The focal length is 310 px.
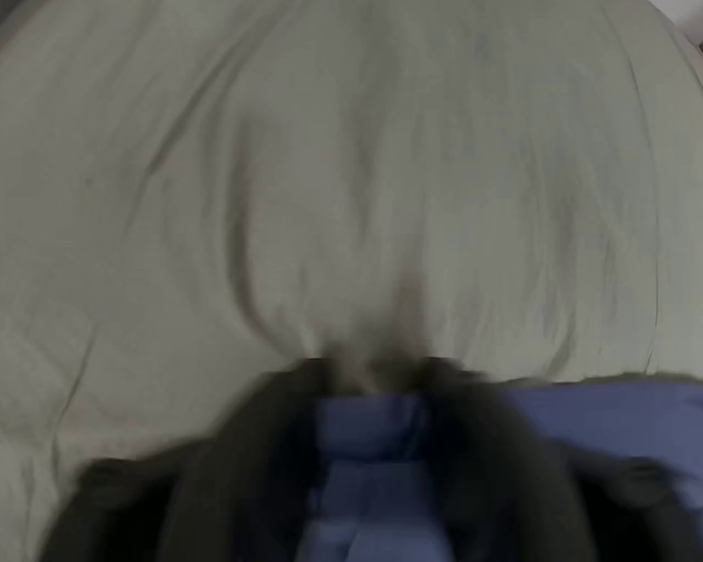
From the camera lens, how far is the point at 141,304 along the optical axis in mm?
102

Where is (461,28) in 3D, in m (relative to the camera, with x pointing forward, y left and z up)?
(0.141, -0.067, 0.155)

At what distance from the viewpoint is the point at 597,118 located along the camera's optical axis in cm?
13.8

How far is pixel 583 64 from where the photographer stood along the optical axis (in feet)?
0.492

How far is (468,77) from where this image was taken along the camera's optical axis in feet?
0.434

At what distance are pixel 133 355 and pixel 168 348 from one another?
1.6cm

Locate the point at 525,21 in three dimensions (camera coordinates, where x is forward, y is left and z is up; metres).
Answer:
(0.153, -0.130, 0.191)

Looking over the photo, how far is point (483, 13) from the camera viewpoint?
0.148m

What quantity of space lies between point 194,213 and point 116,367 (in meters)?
0.068

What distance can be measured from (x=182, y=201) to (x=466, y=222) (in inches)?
4.45

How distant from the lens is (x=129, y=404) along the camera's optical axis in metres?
0.095

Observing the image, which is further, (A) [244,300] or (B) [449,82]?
(B) [449,82]

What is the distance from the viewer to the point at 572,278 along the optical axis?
0.382 ft

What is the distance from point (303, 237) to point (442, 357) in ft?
0.215

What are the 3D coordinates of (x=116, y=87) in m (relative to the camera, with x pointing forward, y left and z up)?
(0.117, 0.133, 0.099)

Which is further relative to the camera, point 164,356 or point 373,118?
point 373,118

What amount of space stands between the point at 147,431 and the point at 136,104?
0.147 m

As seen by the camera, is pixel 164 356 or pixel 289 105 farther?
pixel 289 105

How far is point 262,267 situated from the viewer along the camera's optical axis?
0.108m

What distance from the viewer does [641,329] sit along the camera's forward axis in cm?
11.5

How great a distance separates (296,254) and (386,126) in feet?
0.220
